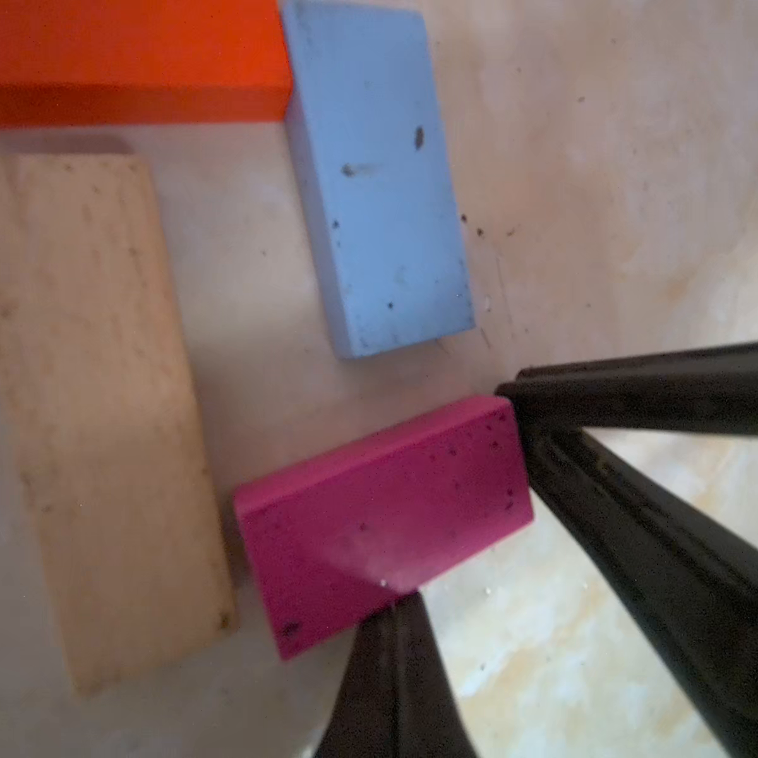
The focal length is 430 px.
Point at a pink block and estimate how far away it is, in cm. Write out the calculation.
Location: (360, 522)
Edge pixels: (255, 575), (525, 470)
Apparent size = √((525 − 255)² + (575 − 470)²) = 290 px
Real size ≈ 5.9 cm
Distance from the camera = focal length × real size ÷ apparent size = 430 × 5.9 ÷ 290 = 8.7 cm
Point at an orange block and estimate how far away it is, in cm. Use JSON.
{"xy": [32, 61], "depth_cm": 6.1}
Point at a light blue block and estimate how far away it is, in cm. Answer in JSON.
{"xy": [365, 127], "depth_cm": 8.0}
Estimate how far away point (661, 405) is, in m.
0.070
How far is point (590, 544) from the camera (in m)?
0.086
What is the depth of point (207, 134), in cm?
8.2
